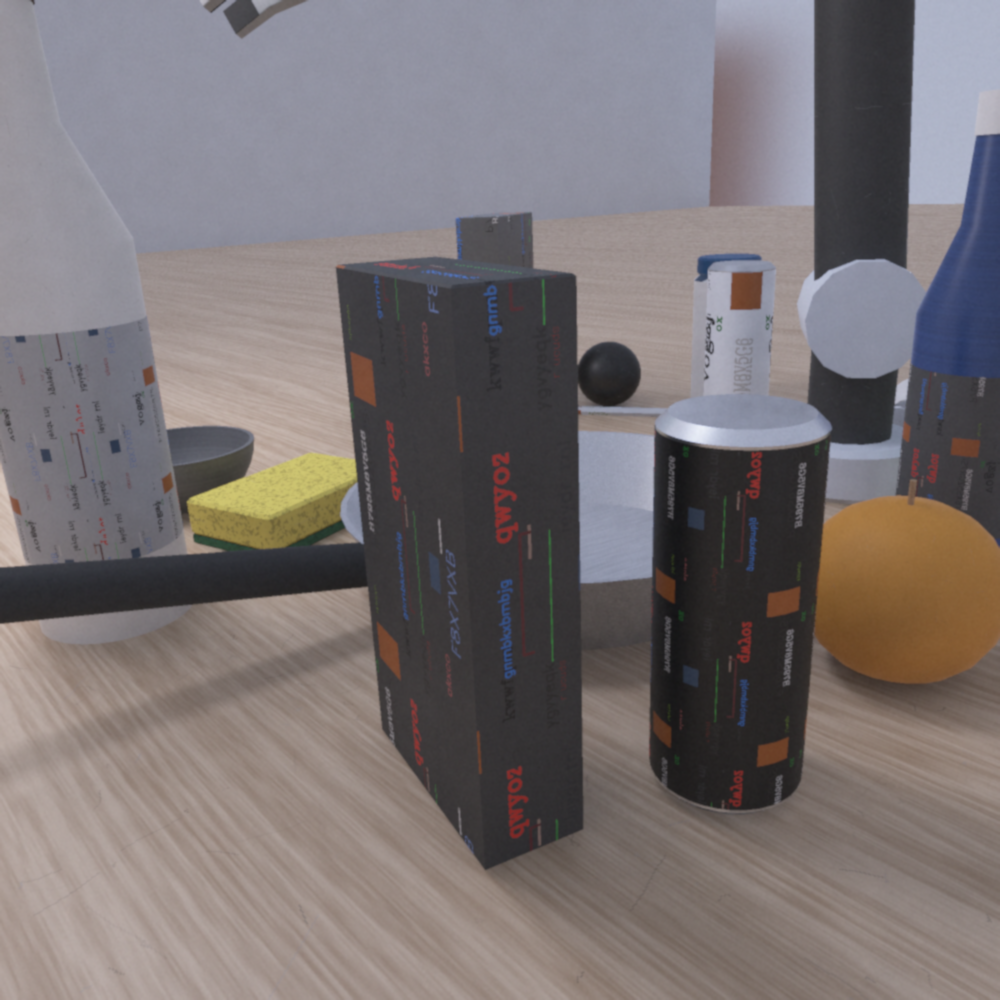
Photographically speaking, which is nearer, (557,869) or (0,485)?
(557,869)

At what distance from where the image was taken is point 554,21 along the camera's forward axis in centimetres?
453.7

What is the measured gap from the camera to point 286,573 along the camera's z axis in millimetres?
396

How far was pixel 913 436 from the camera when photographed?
420mm

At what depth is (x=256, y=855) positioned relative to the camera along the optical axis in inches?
11.50

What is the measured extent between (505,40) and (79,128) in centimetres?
211.7

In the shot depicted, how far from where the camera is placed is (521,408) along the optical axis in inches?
9.43

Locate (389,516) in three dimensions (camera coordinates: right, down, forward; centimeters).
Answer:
(-3.7, 0.5, 29.6)

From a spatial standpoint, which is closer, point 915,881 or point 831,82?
point 915,881

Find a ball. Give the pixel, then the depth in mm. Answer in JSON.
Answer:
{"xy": [609, 373], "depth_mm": 807}

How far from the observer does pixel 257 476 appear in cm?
58.5

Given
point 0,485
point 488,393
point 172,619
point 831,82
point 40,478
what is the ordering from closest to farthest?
point 488,393 < point 40,478 < point 172,619 < point 831,82 < point 0,485

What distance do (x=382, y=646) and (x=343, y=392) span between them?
651mm

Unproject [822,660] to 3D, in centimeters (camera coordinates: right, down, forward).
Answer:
(14.2, 7.1, 39.3)

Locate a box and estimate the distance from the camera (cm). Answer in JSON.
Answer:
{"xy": [473, 535], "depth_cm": 24.4}

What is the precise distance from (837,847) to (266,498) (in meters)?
0.375

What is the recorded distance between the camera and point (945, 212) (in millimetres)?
3819

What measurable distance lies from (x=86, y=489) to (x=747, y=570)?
11.91 inches

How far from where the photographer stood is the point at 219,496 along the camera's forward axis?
0.549 meters
